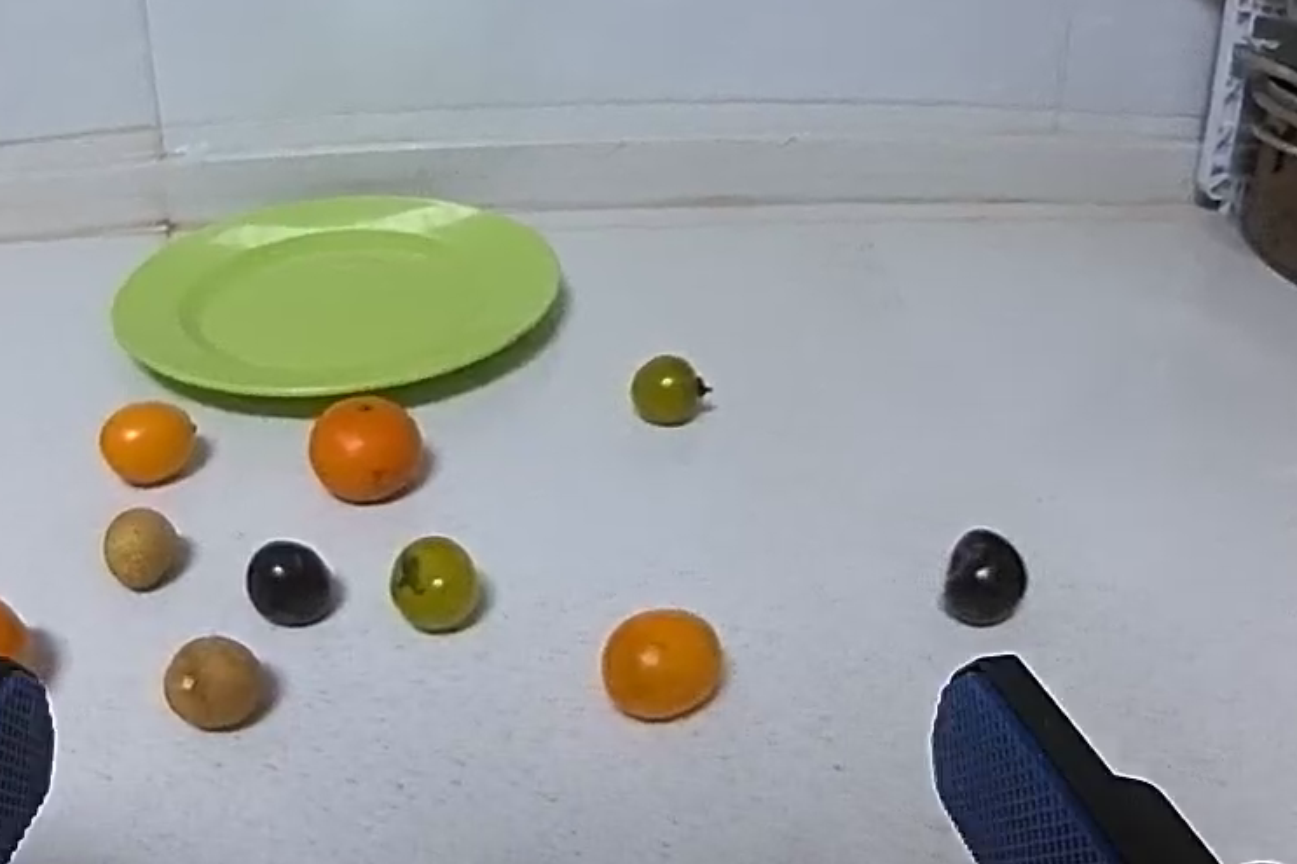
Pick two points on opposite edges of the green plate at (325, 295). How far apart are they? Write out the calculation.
Real size ≈ 21.6 cm
Opposite edges: (114, 329), (556, 264)
Size in the image = sqrt((556 - 114)^2 + (329 - 264)^2) = 447 px
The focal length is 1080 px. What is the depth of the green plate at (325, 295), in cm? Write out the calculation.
Distance = focal length * real size / size in the image = 1080 * 21.6 / 447 = 52.2 cm
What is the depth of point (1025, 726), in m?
0.089
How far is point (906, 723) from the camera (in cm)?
28.5
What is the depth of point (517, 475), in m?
0.407
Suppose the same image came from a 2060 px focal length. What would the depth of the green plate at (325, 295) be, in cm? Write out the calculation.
Distance = focal length * real size / size in the image = 2060 * 21.6 / 447 = 99.5 cm
